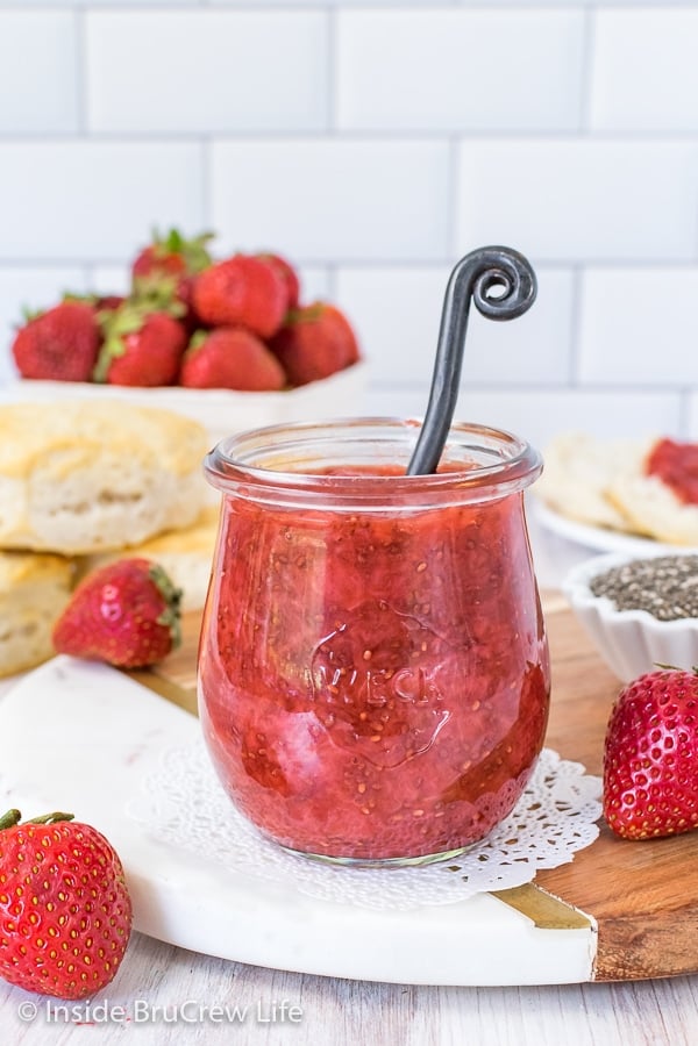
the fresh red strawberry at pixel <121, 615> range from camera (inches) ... 18.9
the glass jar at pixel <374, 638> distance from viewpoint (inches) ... 14.6
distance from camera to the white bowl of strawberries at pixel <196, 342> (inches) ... 23.9
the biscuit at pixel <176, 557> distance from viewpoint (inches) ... 21.2
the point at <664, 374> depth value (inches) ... 31.6
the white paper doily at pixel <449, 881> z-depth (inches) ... 15.1
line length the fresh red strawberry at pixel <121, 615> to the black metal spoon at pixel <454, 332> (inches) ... 5.5
